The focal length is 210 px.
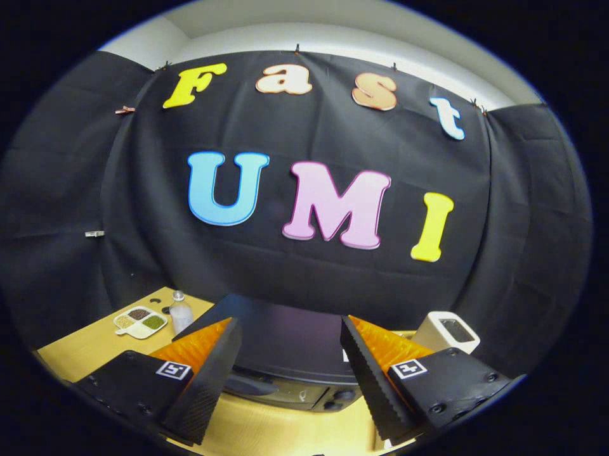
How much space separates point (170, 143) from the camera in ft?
2.454

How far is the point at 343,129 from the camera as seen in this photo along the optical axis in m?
0.735

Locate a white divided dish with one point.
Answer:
(140,322)

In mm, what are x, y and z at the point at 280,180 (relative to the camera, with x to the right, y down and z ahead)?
(-91, -209, 766)

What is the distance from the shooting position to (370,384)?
2.69 inches

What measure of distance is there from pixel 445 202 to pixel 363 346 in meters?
0.908

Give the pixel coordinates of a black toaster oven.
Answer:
(284, 342)

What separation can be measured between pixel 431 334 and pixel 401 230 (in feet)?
1.554

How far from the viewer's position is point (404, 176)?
75.1 cm

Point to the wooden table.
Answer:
[87, 352]

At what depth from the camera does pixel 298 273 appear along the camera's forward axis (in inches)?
31.63

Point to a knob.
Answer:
(345,394)

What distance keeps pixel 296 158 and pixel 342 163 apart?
17.8 centimetres

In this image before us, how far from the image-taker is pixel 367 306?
807 millimetres

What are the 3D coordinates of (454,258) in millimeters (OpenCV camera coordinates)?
(714, 151, 786)

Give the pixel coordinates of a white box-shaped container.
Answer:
(446, 332)

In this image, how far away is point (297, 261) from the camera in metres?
0.799

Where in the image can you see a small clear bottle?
(181, 311)

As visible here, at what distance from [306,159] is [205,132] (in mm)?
471

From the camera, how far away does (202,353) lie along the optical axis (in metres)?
0.082
